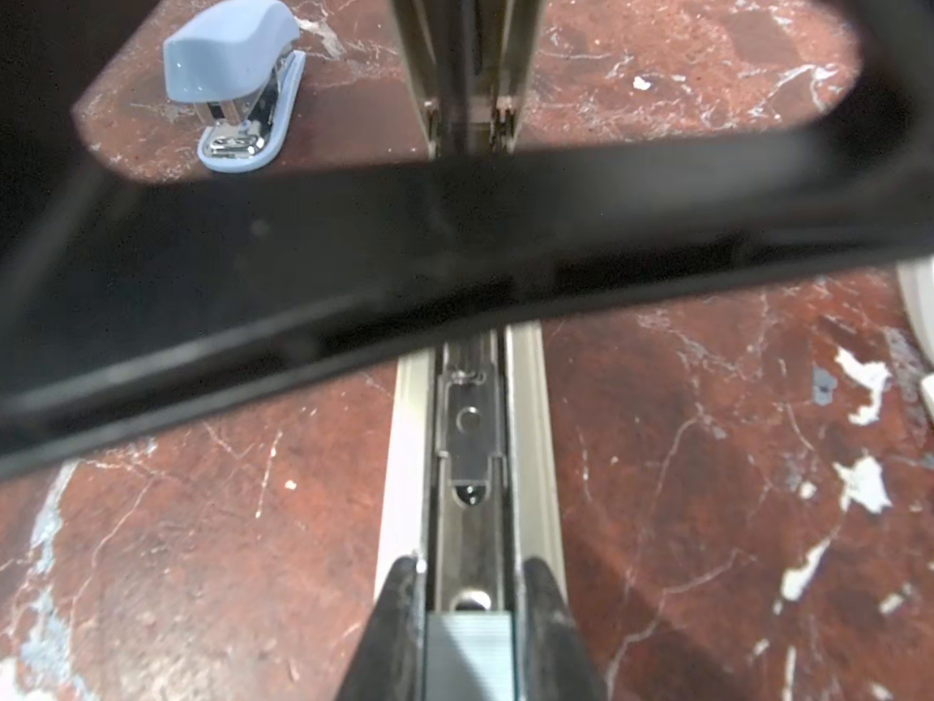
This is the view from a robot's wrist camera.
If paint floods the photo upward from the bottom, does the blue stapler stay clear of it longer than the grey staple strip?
Yes.
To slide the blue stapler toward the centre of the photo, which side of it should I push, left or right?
Left.
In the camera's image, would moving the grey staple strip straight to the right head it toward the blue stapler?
No.
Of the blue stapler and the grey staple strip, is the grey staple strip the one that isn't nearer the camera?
No.
